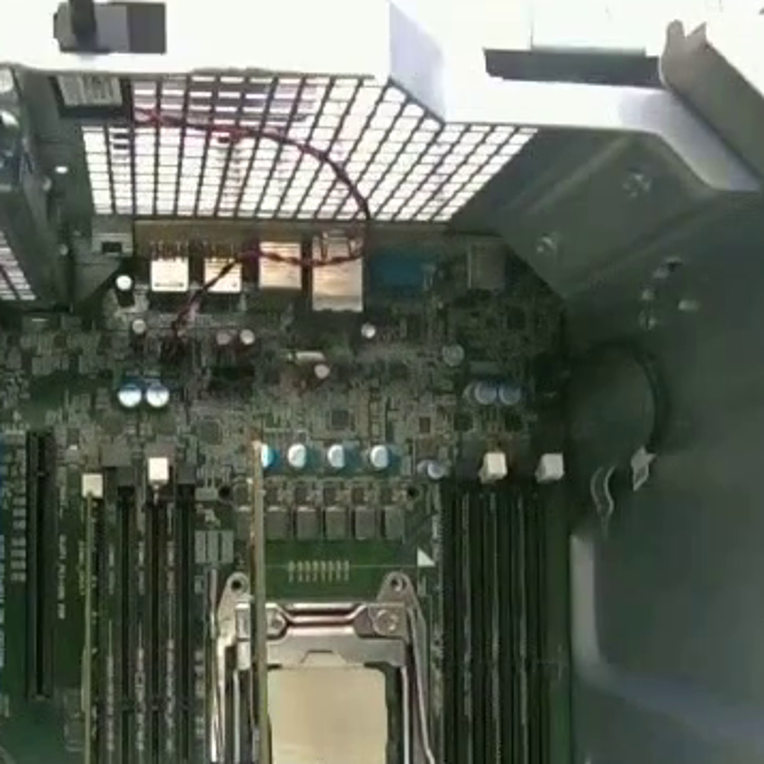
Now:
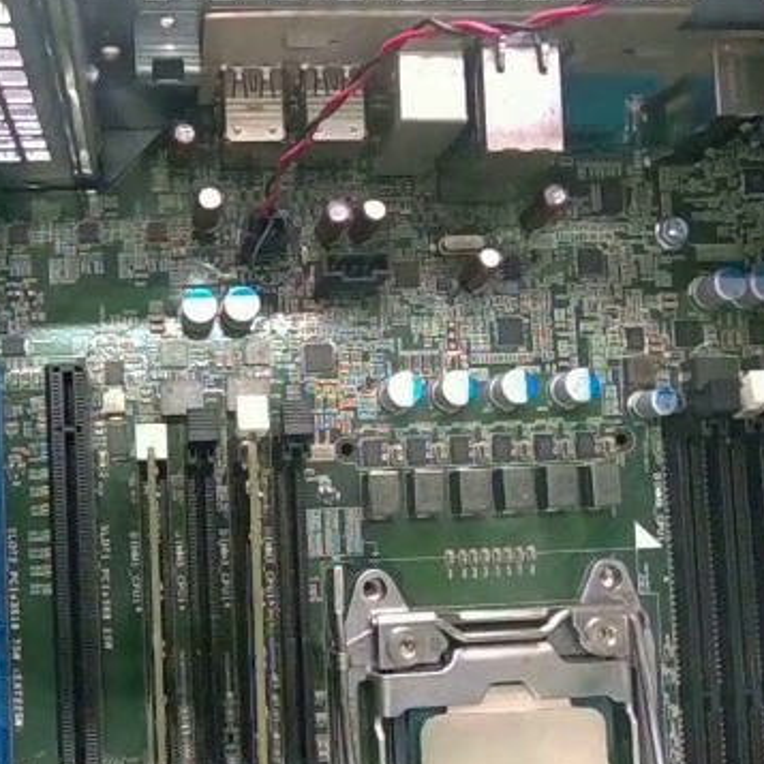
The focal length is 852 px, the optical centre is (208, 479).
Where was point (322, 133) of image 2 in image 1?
[214, 288]
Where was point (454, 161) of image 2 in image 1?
[299, 308]
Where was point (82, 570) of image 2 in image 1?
[46, 565]
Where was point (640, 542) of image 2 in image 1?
[421, 561]
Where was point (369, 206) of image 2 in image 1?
[244, 334]
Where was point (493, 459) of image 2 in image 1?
[323, 502]
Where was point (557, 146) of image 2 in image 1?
[358, 308]
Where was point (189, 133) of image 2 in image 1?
[127, 282]
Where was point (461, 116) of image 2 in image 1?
[298, 286]
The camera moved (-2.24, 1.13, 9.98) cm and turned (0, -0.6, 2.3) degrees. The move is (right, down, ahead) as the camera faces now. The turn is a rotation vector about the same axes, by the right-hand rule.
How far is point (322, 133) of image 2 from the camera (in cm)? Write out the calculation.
Same point in image 1: (214, 288)
Lens distortion: small
Without the rotation = (214, 288) rotated by (0, 0.6, -2.3) degrees = (215, 288)
Disparity in y = 288 - 133 = 155 px
Pixels from centre = 288 - 479 = -191 px
Depth = (focal length * move down - pixels from centre * move ahead) / disparity = (852 * 1.13 - (-191) * 9.98) / 155 = (962.76 - (-1906.18)) / 155 = 2868.94 / 155 = 18.5 cm
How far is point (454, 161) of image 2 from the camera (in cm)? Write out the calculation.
Same point in image 1: (299, 308)
Lens distortion: small
Without the rotation = (299, 308) rotated by (0, 0.6, -2.3) degrees = (301, 304)
Disparity in x = 301 - 454 = -153 px
Pixels from centre = 301 - 208 = 93 px
Depth = (focal length * move right - pixels from centre * move ahead) / disparity = (852 * (-2.24) - 93 * 9.98) / (-153) = (-1908.48 - 928.14) / (-153) = -2836.62 / (-153) = 18.5 cm
